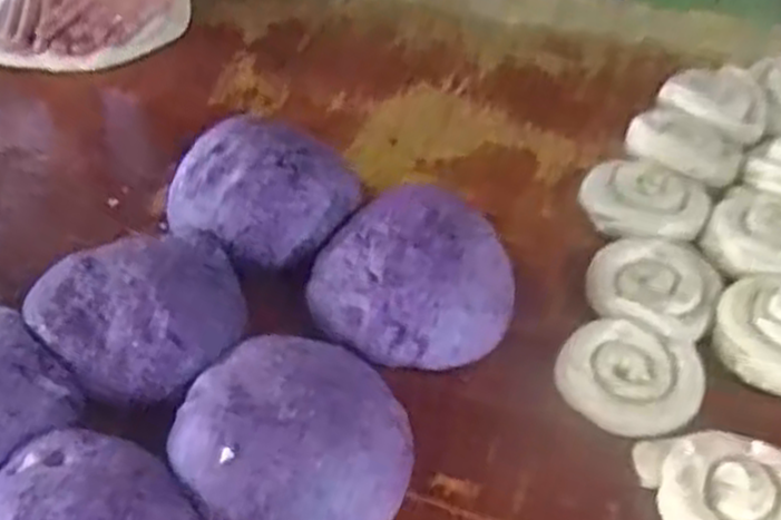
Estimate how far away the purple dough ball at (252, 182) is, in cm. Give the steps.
Opposite edges: (182, 157), (341, 224)
Physical size ~ 14.9 cm
Size in the image = sqrt((341 - 182)**2 + (224 - 157)**2) = 173 px
Focal length ~ 870 px
Distance = focal length * physical size / size in the image = 870 * 14.9 / 173 = 74.9 cm
